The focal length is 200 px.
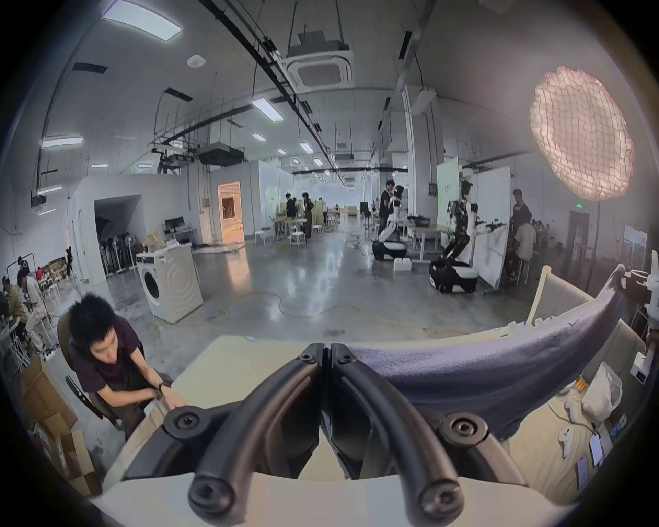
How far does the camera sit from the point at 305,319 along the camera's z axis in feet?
6.550

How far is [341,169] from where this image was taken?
6299 millimetres

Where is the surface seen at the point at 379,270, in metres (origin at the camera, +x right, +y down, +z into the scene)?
(0.882, 0.115, 3.420)

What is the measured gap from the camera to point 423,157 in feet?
15.411

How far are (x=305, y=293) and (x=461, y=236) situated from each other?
2.274m

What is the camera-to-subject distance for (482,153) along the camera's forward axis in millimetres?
4843

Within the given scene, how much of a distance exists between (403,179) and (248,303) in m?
6.245

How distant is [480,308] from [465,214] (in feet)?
3.915

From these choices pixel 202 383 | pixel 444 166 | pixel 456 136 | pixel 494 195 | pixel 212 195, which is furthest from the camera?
pixel 212 195

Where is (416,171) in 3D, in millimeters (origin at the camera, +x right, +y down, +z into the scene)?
(2509, -2683, 4880)

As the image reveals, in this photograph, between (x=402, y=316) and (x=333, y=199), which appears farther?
(x=333, y=199)

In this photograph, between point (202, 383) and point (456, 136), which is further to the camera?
point (456, 136)

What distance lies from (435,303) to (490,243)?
4.623 feet

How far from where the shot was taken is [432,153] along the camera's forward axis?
4579mm

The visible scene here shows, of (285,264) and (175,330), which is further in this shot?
(285,264)

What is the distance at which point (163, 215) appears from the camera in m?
4.878

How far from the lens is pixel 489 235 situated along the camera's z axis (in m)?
2.320

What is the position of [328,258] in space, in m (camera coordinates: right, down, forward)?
(-0.036, -0.115, 4.210)

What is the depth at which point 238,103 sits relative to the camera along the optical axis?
3.527 m

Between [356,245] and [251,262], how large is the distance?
9.061ft

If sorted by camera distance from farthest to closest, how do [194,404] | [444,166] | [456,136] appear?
[456,136] > [444,166] > [194,404]

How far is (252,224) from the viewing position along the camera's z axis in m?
6.469

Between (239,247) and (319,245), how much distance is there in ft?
8.166
